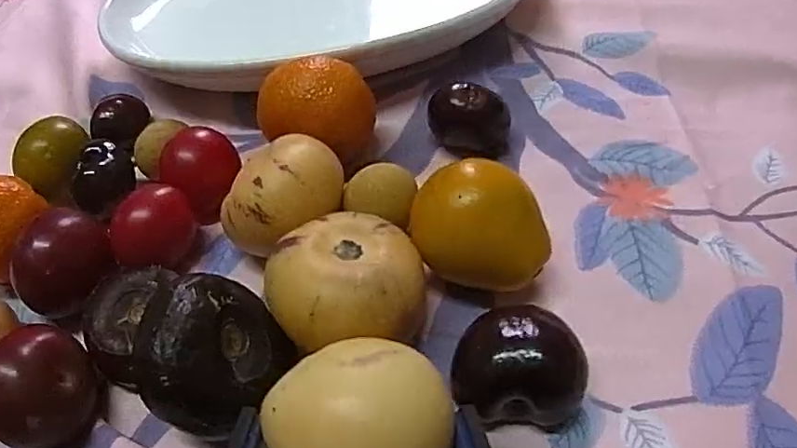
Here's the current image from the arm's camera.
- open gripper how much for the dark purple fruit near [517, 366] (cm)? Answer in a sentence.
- Side to side, the width of the dark purple fruit near [517, 366] is about 3.5 cm.
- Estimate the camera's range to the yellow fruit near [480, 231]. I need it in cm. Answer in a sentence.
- The distance from the camera to the yellow fruit near [480, 231] is 15.6 cm.
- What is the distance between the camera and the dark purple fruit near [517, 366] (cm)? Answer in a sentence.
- The distance from the camera to the dark purple fruit near [517, 366] comes out to 13.7 cm.
